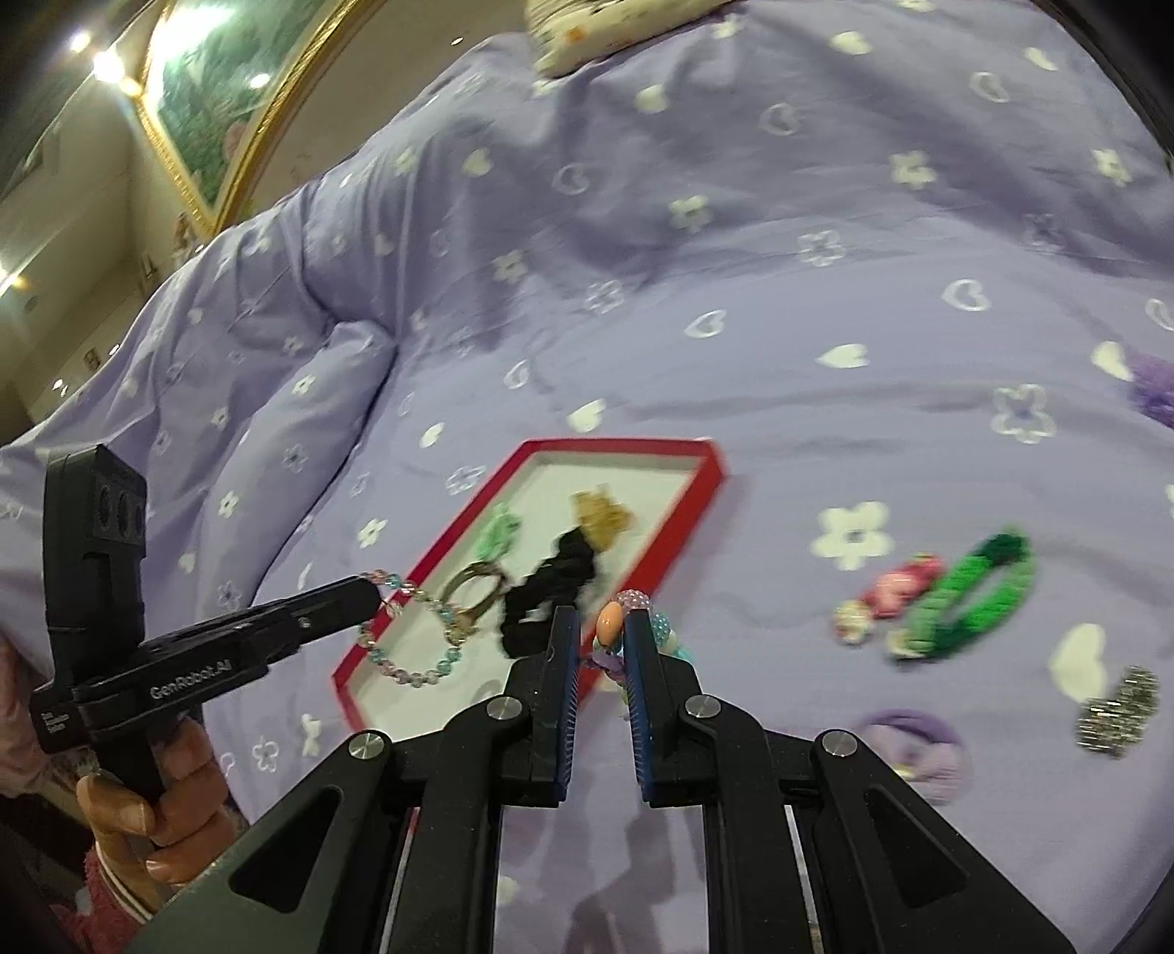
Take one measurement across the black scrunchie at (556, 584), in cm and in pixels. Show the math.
Physical span ≈ 8.9 cm
Edges: (505, 652), (583, 534)
Span in the image = √((583 - 505)² + (652 - 534)²) = 141 px
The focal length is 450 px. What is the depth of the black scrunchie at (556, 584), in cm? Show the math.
Depth = focal length × physical span / span in the image = 450 × 8.9 / 141 = 28.4 cm
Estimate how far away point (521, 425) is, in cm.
47.6
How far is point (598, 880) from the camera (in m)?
0.145
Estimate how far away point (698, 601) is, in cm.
23.8
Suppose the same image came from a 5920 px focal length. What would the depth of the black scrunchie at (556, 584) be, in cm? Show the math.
Depth = focal length × physical span / span in the image = 5920 × 8.9 / 141 = 373.7 cm
